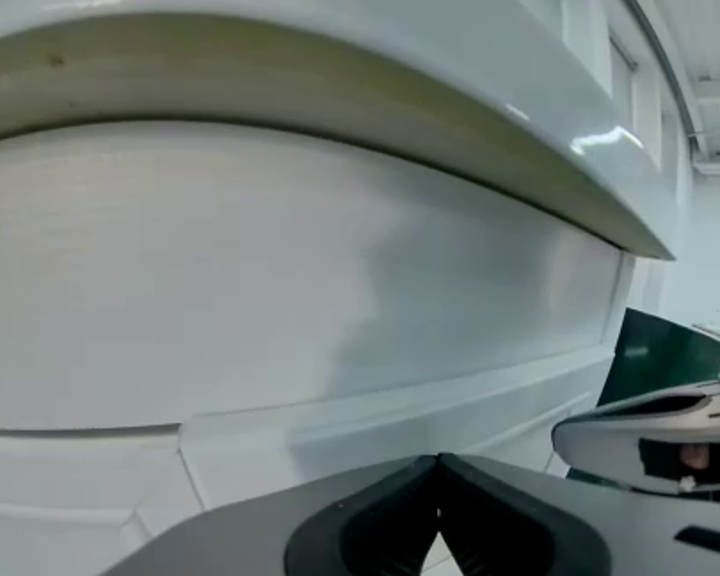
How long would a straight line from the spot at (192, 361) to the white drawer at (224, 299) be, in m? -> 0.02 meters
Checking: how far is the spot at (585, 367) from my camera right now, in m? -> 0.15 meters
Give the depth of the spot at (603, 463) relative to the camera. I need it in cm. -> 8 centimeters
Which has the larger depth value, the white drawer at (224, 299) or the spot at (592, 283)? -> the spot at (592, 283)
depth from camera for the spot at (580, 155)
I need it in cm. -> 6 centimeters
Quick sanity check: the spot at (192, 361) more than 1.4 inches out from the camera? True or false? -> true
